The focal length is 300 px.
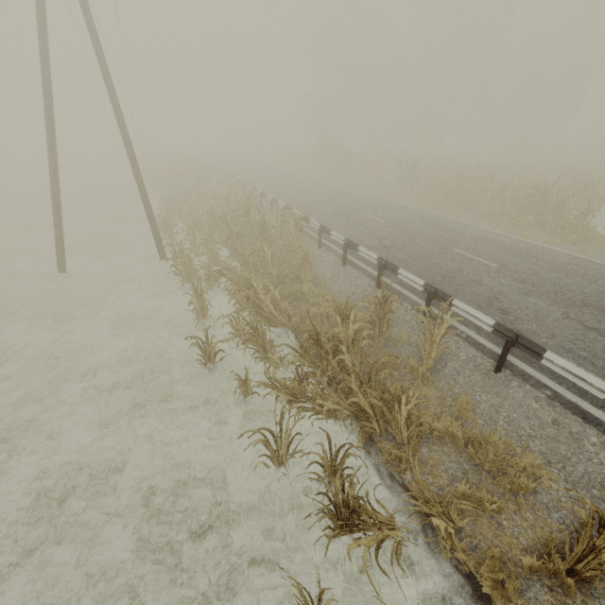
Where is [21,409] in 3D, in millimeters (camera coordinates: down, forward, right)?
(2437, 6871, -6388)

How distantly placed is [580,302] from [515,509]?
657cm

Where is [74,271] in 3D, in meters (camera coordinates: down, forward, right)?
(-1.32, 13.04, -9.84)

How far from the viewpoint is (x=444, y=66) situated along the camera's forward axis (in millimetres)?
34125

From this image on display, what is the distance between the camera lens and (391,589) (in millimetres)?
4051

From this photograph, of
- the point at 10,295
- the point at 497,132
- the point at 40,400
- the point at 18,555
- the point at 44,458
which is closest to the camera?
the point at 18,555

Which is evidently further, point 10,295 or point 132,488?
point 10,295

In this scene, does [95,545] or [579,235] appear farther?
[579,235]

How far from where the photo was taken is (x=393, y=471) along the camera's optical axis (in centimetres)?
472

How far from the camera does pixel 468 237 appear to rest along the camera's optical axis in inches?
494

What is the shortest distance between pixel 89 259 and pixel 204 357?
10902 millimetres

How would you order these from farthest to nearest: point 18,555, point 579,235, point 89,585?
point 579,235
point 18,555
point 89,585

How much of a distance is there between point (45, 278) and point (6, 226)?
1189cm

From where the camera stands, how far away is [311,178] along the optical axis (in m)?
26.9

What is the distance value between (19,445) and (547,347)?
11.3m

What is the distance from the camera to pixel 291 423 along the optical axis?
634cm

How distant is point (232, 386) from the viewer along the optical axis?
23.9 ft

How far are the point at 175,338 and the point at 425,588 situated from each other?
25.7ft

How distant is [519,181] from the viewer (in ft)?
57.4

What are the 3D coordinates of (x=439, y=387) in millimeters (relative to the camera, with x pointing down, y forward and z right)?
(1681, 6012, 2715)

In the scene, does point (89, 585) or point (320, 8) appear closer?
point (89, 585)

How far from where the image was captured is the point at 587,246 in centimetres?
1208
